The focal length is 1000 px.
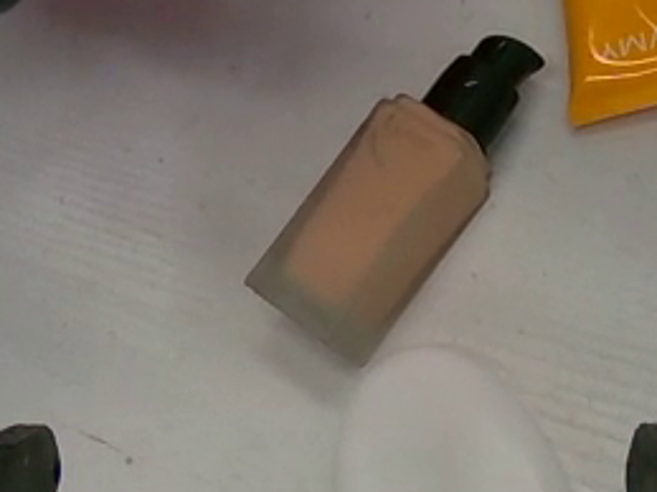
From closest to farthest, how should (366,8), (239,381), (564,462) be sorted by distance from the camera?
1. (564,462)
2. (239,381)
3. (366,8)

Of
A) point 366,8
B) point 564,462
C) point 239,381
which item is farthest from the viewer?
point 366,8

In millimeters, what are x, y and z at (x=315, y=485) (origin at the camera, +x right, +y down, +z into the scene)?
(-4, 69, 281)

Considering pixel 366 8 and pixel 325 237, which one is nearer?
pixel 325 237

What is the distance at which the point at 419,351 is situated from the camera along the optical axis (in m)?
0.27

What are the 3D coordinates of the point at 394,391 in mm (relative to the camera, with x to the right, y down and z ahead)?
(18, 39, 265)

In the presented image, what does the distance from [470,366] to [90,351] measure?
0.13 metres

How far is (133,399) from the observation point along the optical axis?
1.017ft

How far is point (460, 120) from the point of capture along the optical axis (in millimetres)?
274

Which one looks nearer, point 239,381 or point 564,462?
point 564,462

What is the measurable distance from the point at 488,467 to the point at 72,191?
0.17 meters

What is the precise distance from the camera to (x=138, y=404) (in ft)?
1.01

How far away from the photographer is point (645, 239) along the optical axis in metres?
0.27

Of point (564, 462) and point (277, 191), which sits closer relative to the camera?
point (564, 462)

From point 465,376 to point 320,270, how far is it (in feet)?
0.16

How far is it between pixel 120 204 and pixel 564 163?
0.14 metres

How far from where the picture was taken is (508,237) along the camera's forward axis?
0.935 feet

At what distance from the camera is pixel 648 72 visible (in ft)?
0.90

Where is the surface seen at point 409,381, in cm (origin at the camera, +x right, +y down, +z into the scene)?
(2.2, 3.7, 26.5)

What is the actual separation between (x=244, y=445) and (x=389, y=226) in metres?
0.08

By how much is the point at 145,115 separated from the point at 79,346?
80 millimetres

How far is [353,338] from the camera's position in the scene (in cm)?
27.1

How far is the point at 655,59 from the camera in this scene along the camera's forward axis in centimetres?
27.4
